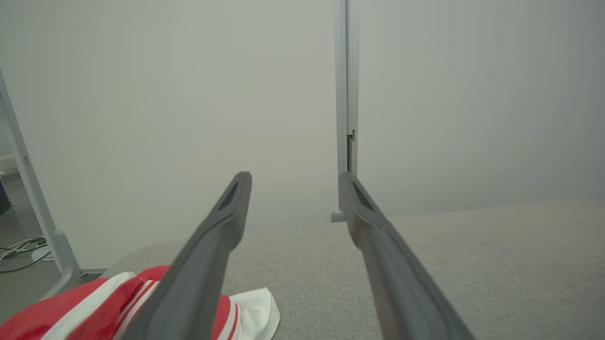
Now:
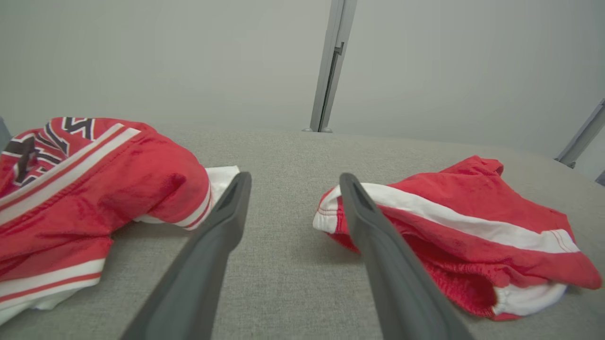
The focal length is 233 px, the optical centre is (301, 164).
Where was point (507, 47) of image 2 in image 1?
[516, 98]
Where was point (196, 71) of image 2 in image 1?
[229, 177]
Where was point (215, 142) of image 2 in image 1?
[249, 255]
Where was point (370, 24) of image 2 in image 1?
[375, 111]
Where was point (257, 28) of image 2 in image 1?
[277, 134]
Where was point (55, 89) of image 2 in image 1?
[113, 210]
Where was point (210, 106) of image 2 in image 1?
hidden
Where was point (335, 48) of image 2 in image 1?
[348, 135]
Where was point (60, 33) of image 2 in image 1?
[119, 165]
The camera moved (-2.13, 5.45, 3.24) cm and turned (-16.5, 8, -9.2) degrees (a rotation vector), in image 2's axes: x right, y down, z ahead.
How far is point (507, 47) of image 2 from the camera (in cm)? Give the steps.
Same point in image 1: (516, 98)
Lens distortion: too large to triangulate
Depth by eye ≈ 68.1 cm
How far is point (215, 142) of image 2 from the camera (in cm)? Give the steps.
Same point in image 1: (249, 255)
Lens distortion: small
Corrected for the turn = (249, 255) rotated by (16.5, -8, 9.2) degrees = (209, 175)
Disparity in y = 175 - 142 = 33 px
Pixels from centre = 175 - 164 = 11 px
Depth = (focal length * move down - pixels from centre * move ahead) / disparity = (233 * 5.45 - 11 * 3.24) / 33 = (1269.85 - 35.64) / 33 = 1234.21 / 33 = 37.4 cm
